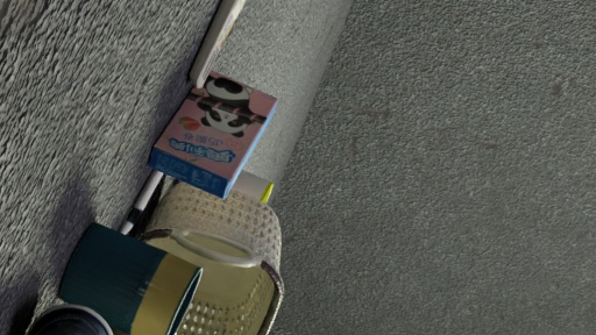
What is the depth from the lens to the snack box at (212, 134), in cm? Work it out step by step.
Opposite edges: (239, 82), (182, 182)
Actual span parallel to the image plane: about 12.1 cm
Apparent span = sqrt((239 - 182)^2 + (182 - 82)^2) = 115 px
Focal length: about 1070 px
Depth = focal length * actual span / apparent span = 1070 * 12.1 / 115 = 112.6 cm
